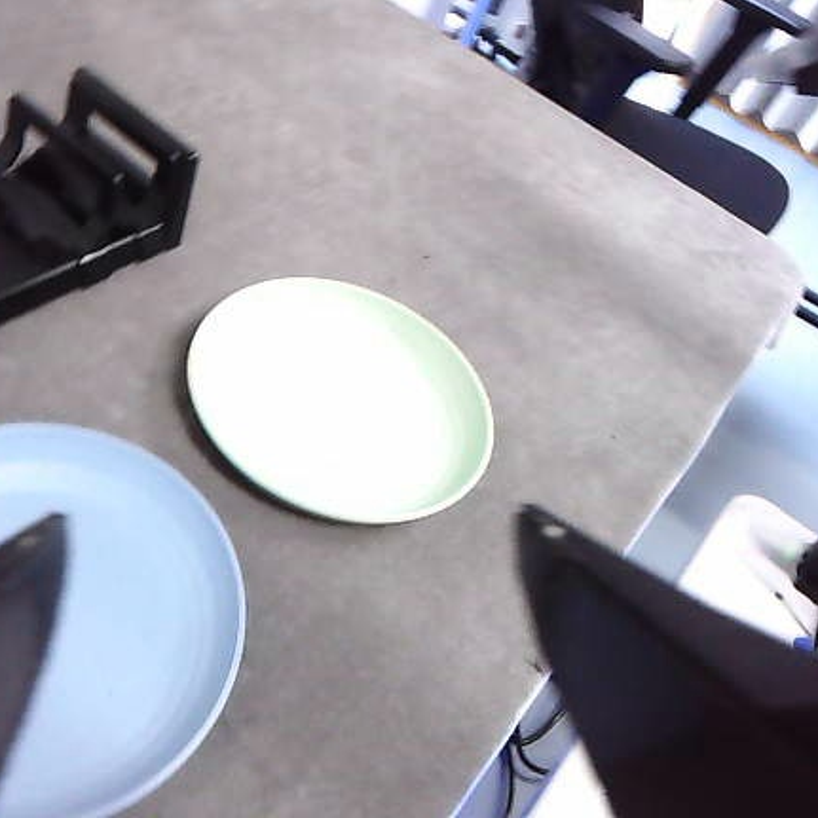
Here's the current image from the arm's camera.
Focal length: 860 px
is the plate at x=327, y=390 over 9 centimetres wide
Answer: yes
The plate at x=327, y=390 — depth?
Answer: about 571 millimetres
